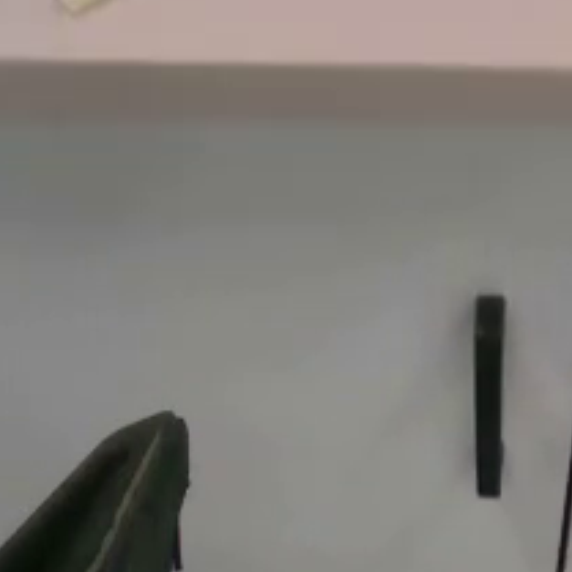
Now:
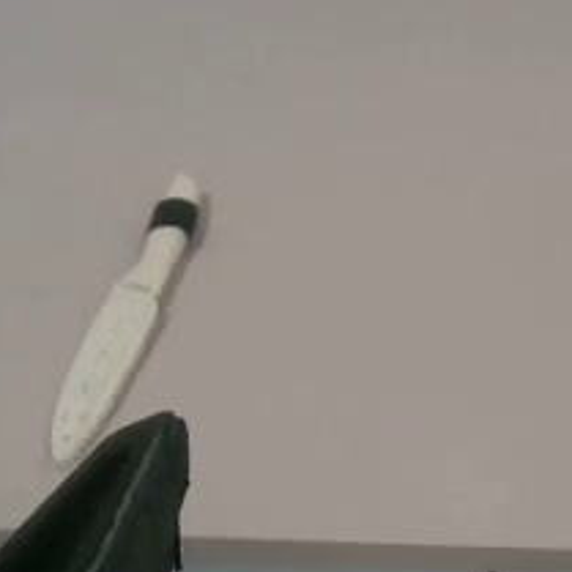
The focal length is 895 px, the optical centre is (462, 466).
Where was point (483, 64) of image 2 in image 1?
out of view
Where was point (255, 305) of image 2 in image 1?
out of view
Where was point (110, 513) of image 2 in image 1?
on the gripper
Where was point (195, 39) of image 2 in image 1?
out of view
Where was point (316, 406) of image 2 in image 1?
out of view
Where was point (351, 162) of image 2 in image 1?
out of view
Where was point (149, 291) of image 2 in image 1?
out of view
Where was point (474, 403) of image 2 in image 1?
out of view
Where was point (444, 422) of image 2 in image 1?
out of view
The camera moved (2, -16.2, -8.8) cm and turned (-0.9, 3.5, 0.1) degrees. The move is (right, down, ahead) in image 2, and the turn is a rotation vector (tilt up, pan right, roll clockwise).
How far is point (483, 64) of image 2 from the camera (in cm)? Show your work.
In image 1: out of view, so can't triangulate
Depth by eye ≈ 64.8 cm
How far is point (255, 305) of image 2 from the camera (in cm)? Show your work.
In image 1: out of view, so can't triangulate
Depth by eye ≈ 45.5 cm
